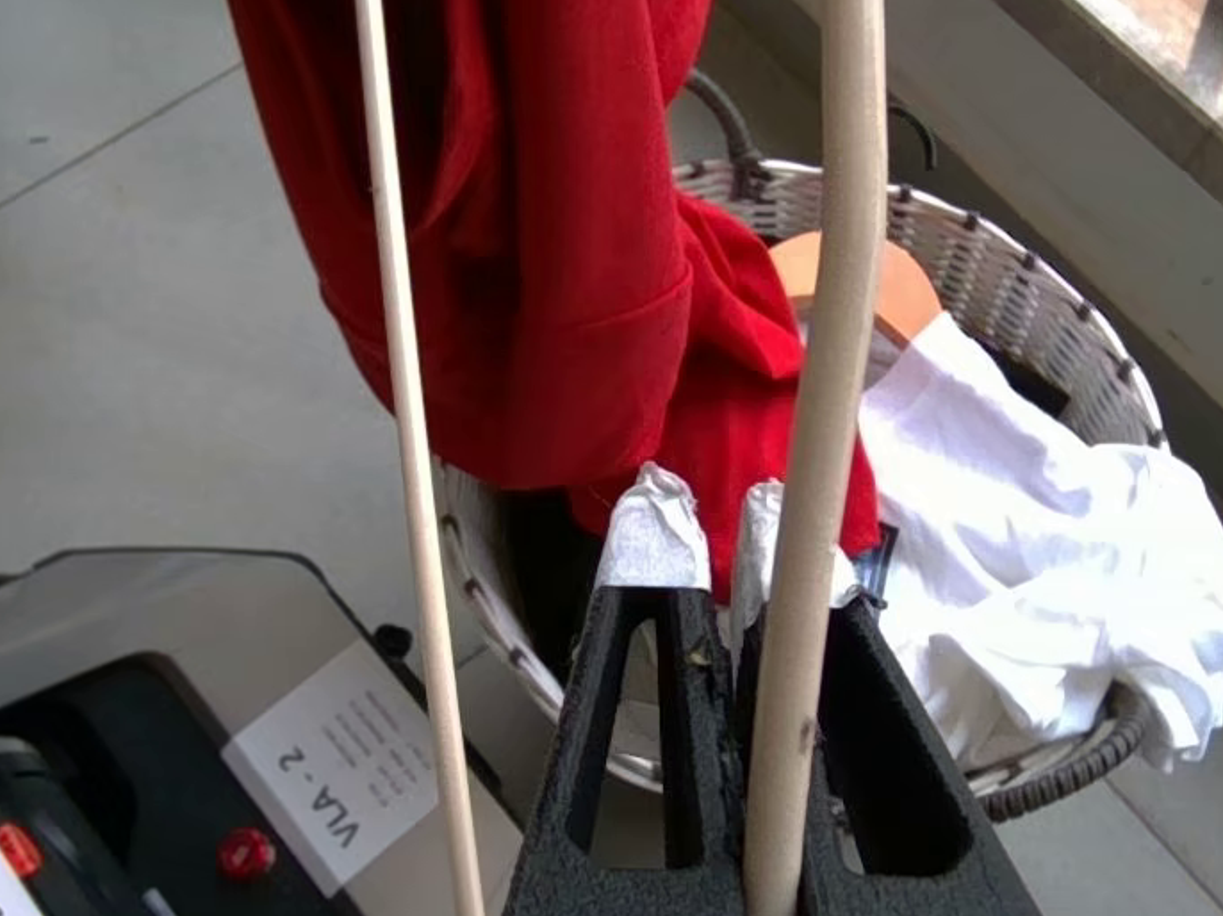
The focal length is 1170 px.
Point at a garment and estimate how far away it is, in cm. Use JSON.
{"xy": [1063, 585], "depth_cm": 51.9}
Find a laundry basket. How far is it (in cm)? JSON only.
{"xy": [1008, 294], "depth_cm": 62.1}
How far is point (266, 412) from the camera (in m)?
0.955
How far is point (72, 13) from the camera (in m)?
1.093
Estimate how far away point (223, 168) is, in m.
1.033
